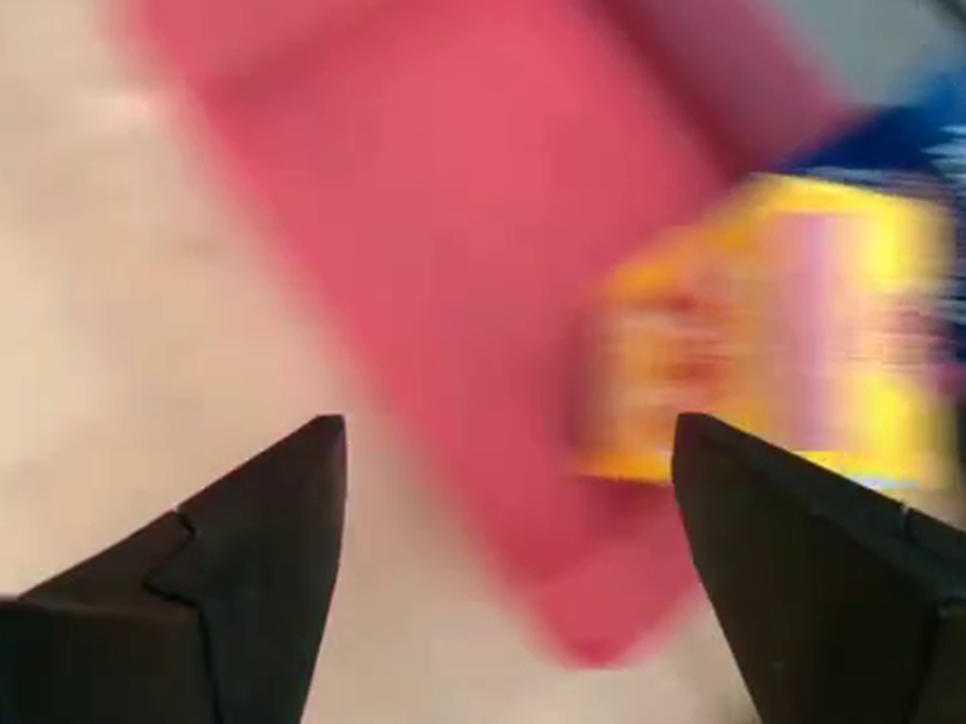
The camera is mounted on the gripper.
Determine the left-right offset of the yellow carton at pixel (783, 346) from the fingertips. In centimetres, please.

Right 6.9 centimetres

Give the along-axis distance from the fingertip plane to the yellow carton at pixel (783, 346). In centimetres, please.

About 6.3 centimetres

